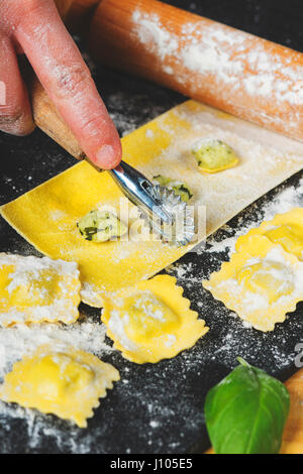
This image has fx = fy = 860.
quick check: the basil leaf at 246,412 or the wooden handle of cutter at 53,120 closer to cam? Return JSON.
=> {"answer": "basil leaf"}
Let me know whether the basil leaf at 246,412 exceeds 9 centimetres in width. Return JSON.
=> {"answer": false}
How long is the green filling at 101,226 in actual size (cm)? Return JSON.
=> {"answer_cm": 2.6}
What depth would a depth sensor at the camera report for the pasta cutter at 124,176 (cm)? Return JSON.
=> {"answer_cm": 44.4}
